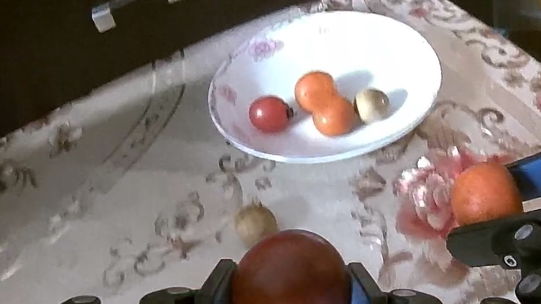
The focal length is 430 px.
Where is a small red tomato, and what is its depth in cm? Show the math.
Position in the image: (269, 112)
Opposite edges: (251, 103), (287, 124)
Size in the image = √((287 - 251)² + (124 - 103)²) = 42 px
Physical size ≈ 3.1 cm
Distance from the camera = focal length × physical size / size in the image = 430 × 3.1 / 42 = 31.7 cm
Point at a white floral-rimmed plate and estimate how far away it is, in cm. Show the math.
Position in the image: (365, 50)
Opposite edges: (210, 113), (438, 61)
Size in the image = √((438 - 210)² + (113 - 61)²) = 234 px
Physical size ≈ 18.2 cm
Distance from the camera = focal length × physical size / size in the image = 430 × 18.2 / 234 = 33.4 cm
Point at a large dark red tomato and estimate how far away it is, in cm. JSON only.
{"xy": [292, 287], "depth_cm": 12.7}
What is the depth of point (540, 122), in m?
0.293
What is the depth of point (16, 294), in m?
0.272
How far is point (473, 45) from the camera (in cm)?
37.1
